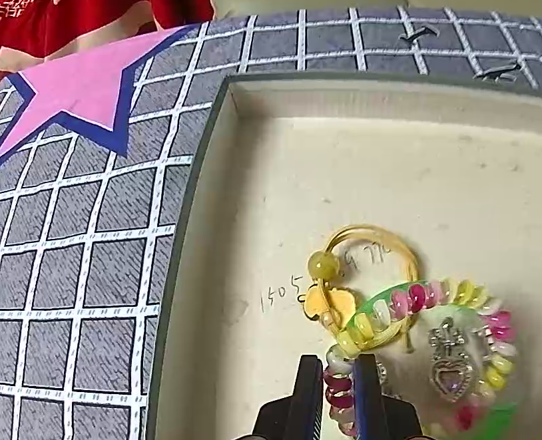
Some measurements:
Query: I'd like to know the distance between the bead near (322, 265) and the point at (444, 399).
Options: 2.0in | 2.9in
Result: 2.9in
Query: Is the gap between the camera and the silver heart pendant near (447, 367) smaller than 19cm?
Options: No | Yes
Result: Yes
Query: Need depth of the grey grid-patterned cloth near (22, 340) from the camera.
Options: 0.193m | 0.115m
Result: 0.193m
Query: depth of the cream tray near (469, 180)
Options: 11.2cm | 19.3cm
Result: 19.3cm
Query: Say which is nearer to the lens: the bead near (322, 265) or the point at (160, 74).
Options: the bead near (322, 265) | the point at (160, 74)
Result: the bead near (322, 265)
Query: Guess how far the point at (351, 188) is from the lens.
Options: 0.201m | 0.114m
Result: 0.201m
